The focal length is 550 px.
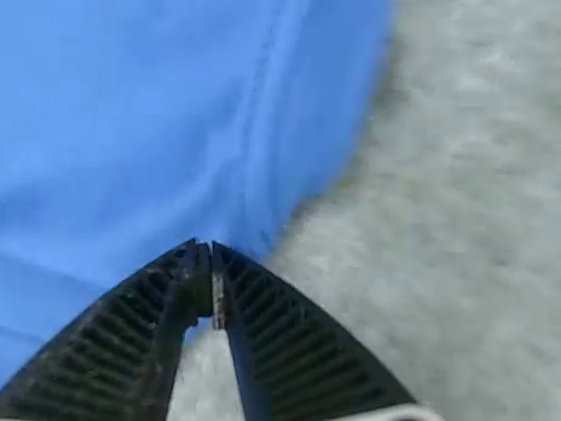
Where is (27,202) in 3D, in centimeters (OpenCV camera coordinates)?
(-7.1, -0.2, 15.0)

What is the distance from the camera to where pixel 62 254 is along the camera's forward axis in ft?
0.513

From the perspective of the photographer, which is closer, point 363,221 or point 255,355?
point 255,355

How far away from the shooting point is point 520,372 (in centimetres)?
18.4

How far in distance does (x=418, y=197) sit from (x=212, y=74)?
6.6 centimetres

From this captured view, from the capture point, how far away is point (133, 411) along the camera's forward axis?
0.275 ft

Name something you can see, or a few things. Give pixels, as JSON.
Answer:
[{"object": "blue shirt", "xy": [47, 82]}]

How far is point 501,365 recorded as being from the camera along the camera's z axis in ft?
0.599

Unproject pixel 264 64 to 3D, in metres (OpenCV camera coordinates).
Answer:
(-0.004, -0.036, 0.134)

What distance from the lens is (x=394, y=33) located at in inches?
5.33

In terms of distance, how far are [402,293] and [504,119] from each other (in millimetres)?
58

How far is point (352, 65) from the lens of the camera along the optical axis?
0.440 ft

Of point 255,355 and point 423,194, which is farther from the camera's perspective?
point 423,194

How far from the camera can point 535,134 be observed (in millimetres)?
150

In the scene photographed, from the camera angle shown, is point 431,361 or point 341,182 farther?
point 431,361

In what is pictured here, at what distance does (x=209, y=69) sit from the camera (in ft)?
0.444

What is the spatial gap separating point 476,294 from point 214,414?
0.302 feet

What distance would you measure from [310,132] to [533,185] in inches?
2.56
